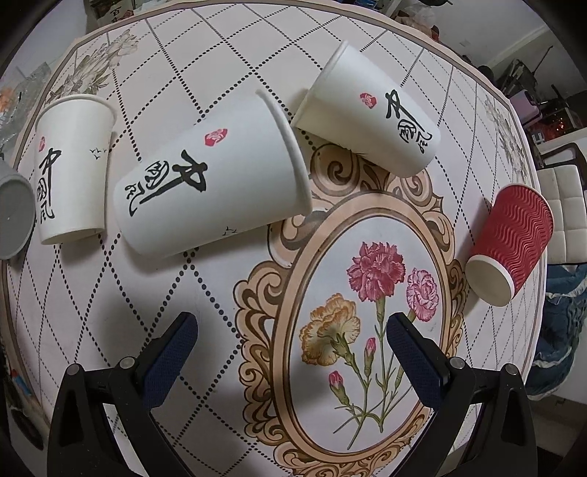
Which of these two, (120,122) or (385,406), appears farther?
(385,406)

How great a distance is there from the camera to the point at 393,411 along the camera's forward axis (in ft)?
0.523

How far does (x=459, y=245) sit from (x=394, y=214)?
0.287 ft

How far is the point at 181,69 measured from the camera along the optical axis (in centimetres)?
13.7

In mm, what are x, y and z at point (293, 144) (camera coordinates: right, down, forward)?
(1, -39, 79)

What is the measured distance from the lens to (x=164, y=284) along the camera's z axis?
0.437 ft

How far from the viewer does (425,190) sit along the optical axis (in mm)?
171

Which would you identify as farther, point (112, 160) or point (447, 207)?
point (447, 207)

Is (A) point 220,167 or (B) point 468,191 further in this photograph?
(B) point 468,191

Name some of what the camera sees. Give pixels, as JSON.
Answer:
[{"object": "red ribbed cup", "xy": [514, 246]}]

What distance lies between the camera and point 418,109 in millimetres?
107

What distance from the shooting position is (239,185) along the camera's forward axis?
0.084m

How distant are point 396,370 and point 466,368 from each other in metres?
0.122

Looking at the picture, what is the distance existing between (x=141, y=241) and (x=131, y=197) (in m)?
0.022

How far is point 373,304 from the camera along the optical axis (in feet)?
0.516

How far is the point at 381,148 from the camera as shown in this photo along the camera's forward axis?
0.122m

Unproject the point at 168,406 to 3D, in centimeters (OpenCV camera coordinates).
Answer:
(-9.8, 12.4, 12.7)

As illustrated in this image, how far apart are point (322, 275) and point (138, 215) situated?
11.7 cm
